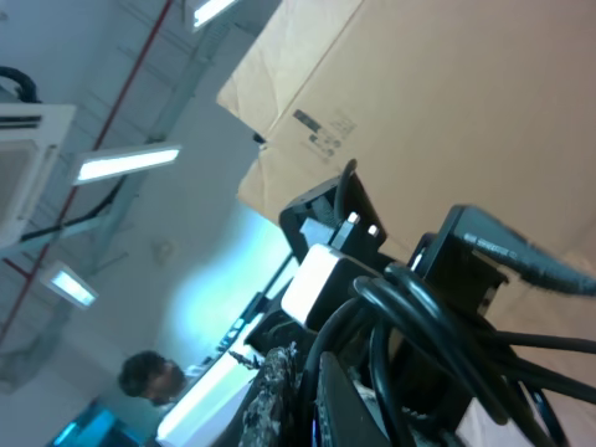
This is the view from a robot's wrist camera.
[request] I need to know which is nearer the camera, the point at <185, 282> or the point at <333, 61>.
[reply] The point at <333, 61>
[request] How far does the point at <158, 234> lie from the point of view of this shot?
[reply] Approx. 4.11 metres
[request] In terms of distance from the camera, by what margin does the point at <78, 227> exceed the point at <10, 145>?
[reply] Approx. 1.39 metres
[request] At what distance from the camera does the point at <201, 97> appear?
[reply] Approx. 3.77 metres
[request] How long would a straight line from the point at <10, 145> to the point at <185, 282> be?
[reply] Approx. 2.06 metres
